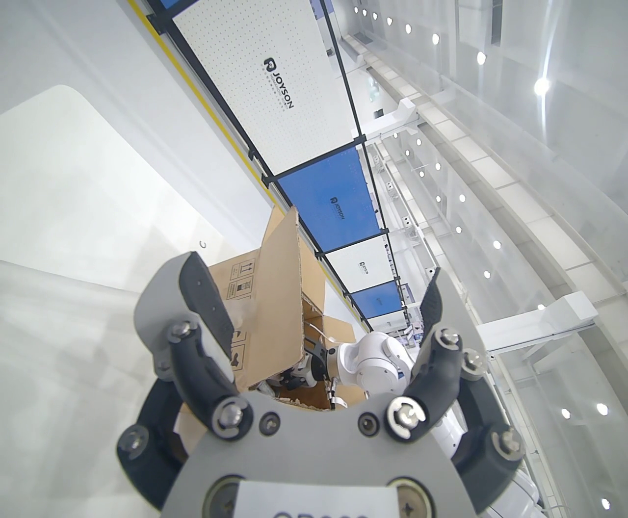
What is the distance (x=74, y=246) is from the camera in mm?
288

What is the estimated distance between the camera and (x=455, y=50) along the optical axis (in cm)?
527.7

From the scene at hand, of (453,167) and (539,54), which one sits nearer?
(539,54)

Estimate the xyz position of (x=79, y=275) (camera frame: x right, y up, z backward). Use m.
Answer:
(-0.309, -0.021, -0.284)

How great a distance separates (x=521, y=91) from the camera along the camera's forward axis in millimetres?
4244

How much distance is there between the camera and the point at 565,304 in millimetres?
4111

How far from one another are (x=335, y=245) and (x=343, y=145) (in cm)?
155.9

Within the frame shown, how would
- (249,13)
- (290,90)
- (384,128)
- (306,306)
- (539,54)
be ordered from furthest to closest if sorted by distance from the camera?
(384,128), (539,54), (290,90), (249,13), (306,306)

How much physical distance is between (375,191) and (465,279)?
207.97 inches

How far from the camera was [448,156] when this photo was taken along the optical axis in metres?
6.508

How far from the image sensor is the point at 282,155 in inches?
98.89

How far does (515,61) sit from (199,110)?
19.250ft

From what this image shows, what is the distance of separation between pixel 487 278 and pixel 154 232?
310.27 inches

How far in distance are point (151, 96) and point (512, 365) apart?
842.1 cm

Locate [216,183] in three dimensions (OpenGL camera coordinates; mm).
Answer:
(-793, 591, -1795)

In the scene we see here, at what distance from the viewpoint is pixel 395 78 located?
7.067m

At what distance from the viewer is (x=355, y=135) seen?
244.6 cm

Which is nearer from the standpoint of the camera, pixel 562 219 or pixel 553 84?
pixel 553 84

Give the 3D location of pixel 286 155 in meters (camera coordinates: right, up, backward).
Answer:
(-0.350, 1.127, -2.518)

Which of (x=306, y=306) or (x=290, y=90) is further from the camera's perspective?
(x=290, y=90)

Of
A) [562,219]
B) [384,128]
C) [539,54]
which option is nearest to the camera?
[539,54]

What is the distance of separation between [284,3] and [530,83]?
16.807 feet

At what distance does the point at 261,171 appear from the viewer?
268.2 cm
